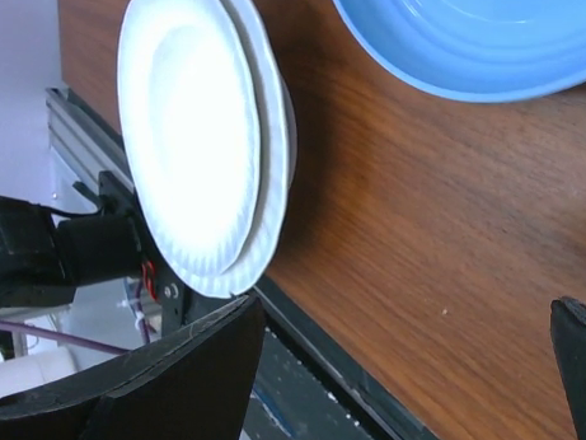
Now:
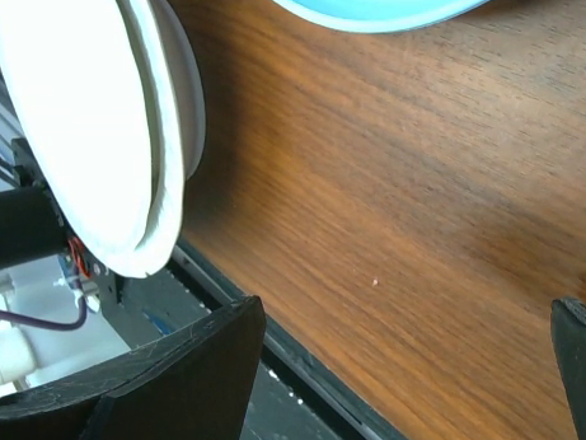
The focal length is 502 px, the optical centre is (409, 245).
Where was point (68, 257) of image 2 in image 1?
[136, 281]
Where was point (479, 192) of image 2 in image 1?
[549, 235]
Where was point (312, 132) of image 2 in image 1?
[398, 179]
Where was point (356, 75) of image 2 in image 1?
[444, 133]
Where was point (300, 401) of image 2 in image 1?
[357, 423]
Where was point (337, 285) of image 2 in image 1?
[407, 313]
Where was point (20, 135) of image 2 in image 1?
[107, 168]
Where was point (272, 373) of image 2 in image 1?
[331, 395]
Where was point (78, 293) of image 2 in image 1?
[139, 315]
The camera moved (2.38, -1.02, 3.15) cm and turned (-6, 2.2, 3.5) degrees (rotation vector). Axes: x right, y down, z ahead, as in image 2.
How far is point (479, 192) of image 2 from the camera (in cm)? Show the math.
In image 1: (549, 235)
Lens distortion: small
Corrected for the turn = (549, 235) rotated by (6, -2.2, -3.5) degrees = (527, 175)
Parallax in x = 527 - 479 = 48 px
Pixels from centre = 527 - 409 = 118 px
Depth = (focal length * move right - pixels from centre * move ahead) / parallax = (502 * 2.38 - 118 * 3.15) / 48 = (1194.76 - 371.7) / 48 = 823.06 / 48 = 17.1 cm
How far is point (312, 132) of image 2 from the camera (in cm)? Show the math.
In image 1: (398, 179)
Lens distortion: small
Corrected for the turn = (398, 179) rotated by (6, -2.2, -3.5) degrees = (373, 126)
Parallax in x = 373 - 312 = 61 px
Pixels from centre = 373 - 409 = -36 px
Depth = (focal length * move right - pixels from centre * move ahead) / parallax = (502 * 2.38 - (-36) * 3.15) / 61 = (1194.76 - (-113.4)) / 61 = 1308.16 / 61 = 21.4 cm
